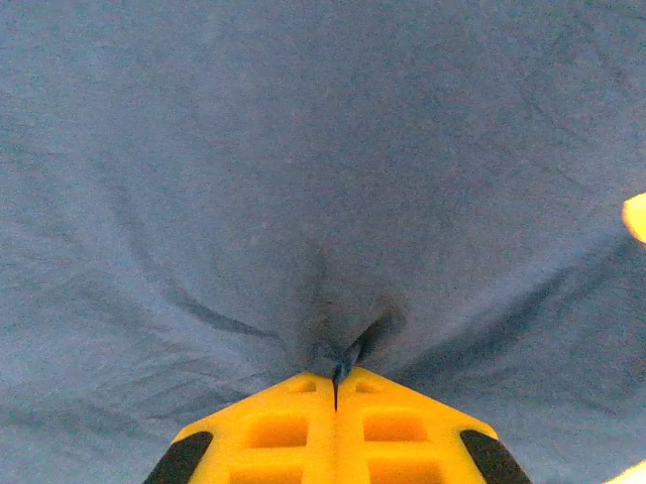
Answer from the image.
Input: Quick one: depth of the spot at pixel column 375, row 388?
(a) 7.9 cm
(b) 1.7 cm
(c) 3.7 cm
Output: (a)
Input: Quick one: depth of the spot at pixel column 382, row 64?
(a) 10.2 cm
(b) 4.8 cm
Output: (a)
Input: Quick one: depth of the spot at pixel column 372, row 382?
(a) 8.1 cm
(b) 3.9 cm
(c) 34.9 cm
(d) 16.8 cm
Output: (a)
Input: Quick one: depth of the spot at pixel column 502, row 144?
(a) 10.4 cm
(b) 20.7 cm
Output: (a)
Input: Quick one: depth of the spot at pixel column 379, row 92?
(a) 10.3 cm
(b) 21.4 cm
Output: (a)
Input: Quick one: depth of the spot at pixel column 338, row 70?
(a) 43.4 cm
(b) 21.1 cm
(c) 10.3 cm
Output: (c)
